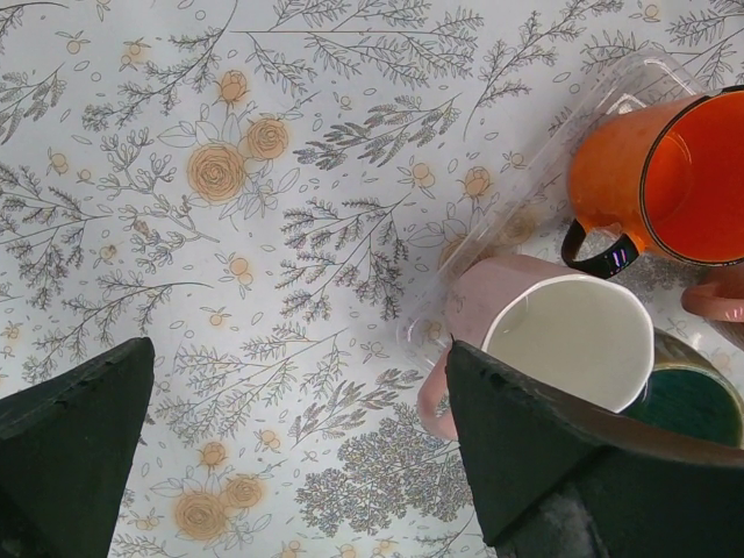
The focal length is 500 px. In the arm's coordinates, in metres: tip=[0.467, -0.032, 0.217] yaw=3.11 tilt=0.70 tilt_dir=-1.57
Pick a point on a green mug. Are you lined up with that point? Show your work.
Green mug: at (689, 403)
Where the gripper would land if lowered vertically: (306, 261)
Offset right in the image ≈ 0.235 m
Offset up in the image ≈ -0.078 m
Image right, in the arm's axes = (cos(yaw), sin(yaw)) = (cos(3.11), sin(3.11)) = (-1.000, 0.032)
Image up, in the arm's axes = (-sin(yaw), cos(yaw)) = (-0.032, -1.000)
Move = offset right · image right + offset up · image up = 0.235 · (-1.000, 0.032) + (-0.078) · (-0.032, -1.000) = (-0.233, 0.086) m
Goal = tip + move = (0.467, -0.032) + (-0.233, 0.086) = (0.234, 0.054) m
Length of the move = √((-0.233)² + 0.086²) = 0.248 m
Lined up (within 0.02 m)? 0.248 ≥ 0.02, so no
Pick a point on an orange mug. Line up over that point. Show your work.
Orange mug: at (682, 169)
Where the gripper would land if lowered vertically: (306, 261)
Offset right in the image ≈ 0.240 m
Offset up in the image ≈ 0.065 m
Image right, in the arm's axes = (cos(yaw), sin(yaw)) = (cos(3.11), sin(3.11)) = (-1.000, 0.032)
Image up, in the arm's axes = (-sin(yaw), cos(yaw)) = (-0.032, -1.000)
Move = offset right · image right + offset up · image up = 0.240 · (-1.000, 0.032) + 0.065 · (-0.032, -1.000) = (-0.242, -0.057) m
Goal = tip + move = (0.467, -0.032) + (-0.242, -0.057) = (0.225, -0.089) m
Length of the move = √((-0.242)² + (-0.057)²) = 0.249 m
Lined up before the move (within 0.02 m)? 0.249 ≥ 0.02, so no
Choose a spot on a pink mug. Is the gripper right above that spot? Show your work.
Pink mug: at (741, 299)
Where the gripper would land if lowered vertically: (306, 261)
Offset right in the image ≈ 0.243 m
Offset up in the image ≈ -0.009 m
Image right, in the arm's axes = (cos(yaw), sin(yaw)) = (cos(3.11), sin(3.11)) = (-1.000, 0.032)
Image up, in the arm's axes = (-sin(yaw), cos(yaw)) = (-0.032, -1.000)
Move = offset right · image right + offset up · image up = 0.243 · (-1.000, 0.032) + (-0.009) · (-0.032, -1.000) = (-0.243, 0.017) m
Goal = tip + move = (0.467, -0.032) + (-0.243, 0.017) = (0.224, -0.015) m
Length of the move = √((-0.243)² + 0.017²) = 0.244 m
Lined up (within 0.02 m)? 0.244 ≥ 0.02, so no
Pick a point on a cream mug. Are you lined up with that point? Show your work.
Cream mug: at (559, 322)
Where the gripper would land if lowered vertically: (306, 261)
Offset right in the image ≈ 0.152 m
Offset up in the image ≈ -0.028 m
Image right, in the arm's axes = (cos(yaw), sin(yaw)) = (cos(3.11), sin(3.11)) = (-1.000, 0.032)
Image up, in the arm's axes = (-sin(yaw), cos(yaw)) = (-0.032, -1.000)
Move = offset right · image right + offset up · image up = 0.152 · (-1.000, 0.032) + (-0.028) · (-0.032, -1.000) = (-0.151, 0.033) m
Goal = tip + move = (0.467, -0.032) + (-0.151, 0.033) = (0.316, 0.001) m
Length of the move = √((-0.151)² + 0.033²) = 0.155 m
Lined up (within 0.02 m)? 0.155 ≥ 0.02, so no
